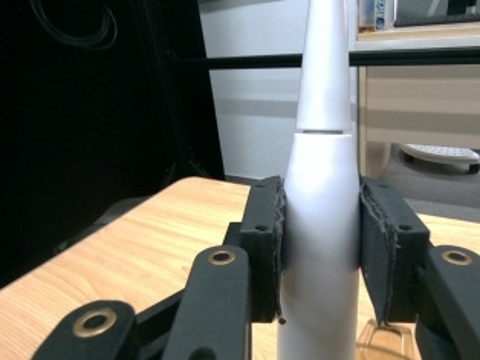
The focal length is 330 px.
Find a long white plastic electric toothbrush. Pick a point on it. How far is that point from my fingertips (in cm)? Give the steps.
Where the fingertips would meet: pixel (316, 203), depth ≈ 11.2 cm
Long white plastic electric toothbrush: pixel (315, 343), depth ≈ 9.7 cm
Ahead = object depth - fingertip depth = 9.7 - 11.2 = -1.5 cm
Right of the fingertips ≈ -0.1 cm
Down from the fingertips ≈ 4.0 cm
Total distance = sqrt(ahead^2 + right^2 + down^2) = sqrt((-1.5)^2 + (-0.1)^2 + 4.0^2) = 4.3 cm
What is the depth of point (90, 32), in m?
1.12
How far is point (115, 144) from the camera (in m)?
1.26
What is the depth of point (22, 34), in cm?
96.0
